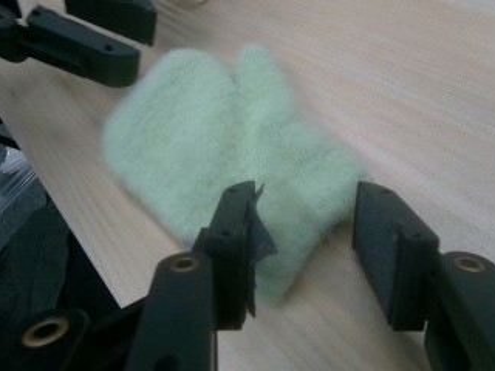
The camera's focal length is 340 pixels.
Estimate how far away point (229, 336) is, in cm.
11.9
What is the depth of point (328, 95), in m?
0.15
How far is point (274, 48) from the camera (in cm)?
17.2
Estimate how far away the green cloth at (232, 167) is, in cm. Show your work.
Actual size ≈ 6.3 cm
Opposite edges: (170, 230), (294, 105)
Apparent size = √((294 − 170)² + (230 − 105)²) = 176 px
Depth = focal length × actual size ÷ apparent size = 340 × 6.3 ÷ 176 = 12.2 cm
